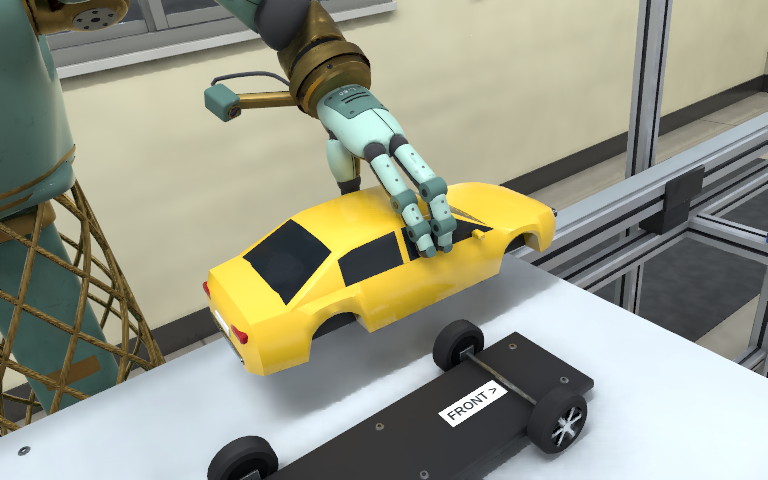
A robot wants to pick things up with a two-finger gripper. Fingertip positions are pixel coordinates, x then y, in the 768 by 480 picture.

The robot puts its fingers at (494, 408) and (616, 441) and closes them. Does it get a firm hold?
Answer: Yes

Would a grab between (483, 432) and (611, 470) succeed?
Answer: No

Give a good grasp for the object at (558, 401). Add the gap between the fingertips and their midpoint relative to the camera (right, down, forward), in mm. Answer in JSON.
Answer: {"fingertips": [[533, 401], [582, 438]], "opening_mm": 36, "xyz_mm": [98, 101, 313]}

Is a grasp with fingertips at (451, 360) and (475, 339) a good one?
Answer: No

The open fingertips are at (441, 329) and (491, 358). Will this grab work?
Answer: Yes

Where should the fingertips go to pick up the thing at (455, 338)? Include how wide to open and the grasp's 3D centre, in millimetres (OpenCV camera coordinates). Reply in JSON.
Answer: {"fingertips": [[445, 375], [486, 327]], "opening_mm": 56, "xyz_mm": [56, 75, 375]}

